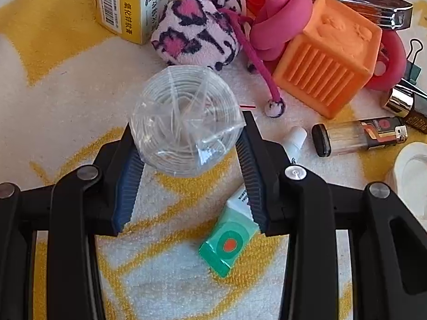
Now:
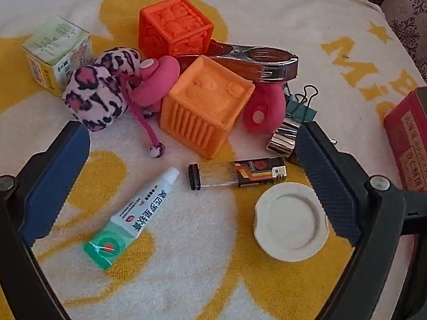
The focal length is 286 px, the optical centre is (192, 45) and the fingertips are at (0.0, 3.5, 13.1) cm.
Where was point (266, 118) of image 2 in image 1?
[387, 69]
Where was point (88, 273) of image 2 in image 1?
[194, 284]
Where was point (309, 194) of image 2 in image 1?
out of view
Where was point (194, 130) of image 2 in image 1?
[324, 79]
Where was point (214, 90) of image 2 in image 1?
[345, 32]
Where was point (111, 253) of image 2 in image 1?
[232, 252]
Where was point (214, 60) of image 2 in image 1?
[335, 0]
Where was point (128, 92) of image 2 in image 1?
[244, 31]
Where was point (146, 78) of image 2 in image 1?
[274, 12]
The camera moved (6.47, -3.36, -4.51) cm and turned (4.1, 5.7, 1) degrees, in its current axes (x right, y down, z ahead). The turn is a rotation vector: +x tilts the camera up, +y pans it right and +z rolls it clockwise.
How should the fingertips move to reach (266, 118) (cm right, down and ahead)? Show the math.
Match in image 1: (387, 69)
Lens distortion: too large to triangulate
Depth by eye ~ 23.1 cm
Right of the camera ~ 6.3 cm
Down from the camera ~ 6.2 cm
Offset = (right, down, depth) - fingertips = (6.3, 6.2, 23.1) - (0.0, 3.5, 13.1) = (6.3, 2.7, 10.0) cm
Would closing now pinch that exact spot? no
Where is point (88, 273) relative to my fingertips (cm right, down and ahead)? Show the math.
Match in image 1: (194, 284)
Lens distortion: too large to triangulate
Depth by eye ~ 13.9 cm
Right of the camera ~ -7.1 cm
Down from the camera ~ 15.7 cm
Offset = (right, down, depth) - fingertips = (-7.1, 15.7, 13.9) - (0.0, 3.5, 13.1) = (-7.1, 12.2, 0.8) cm
Would closing now pinch that exact spot? no
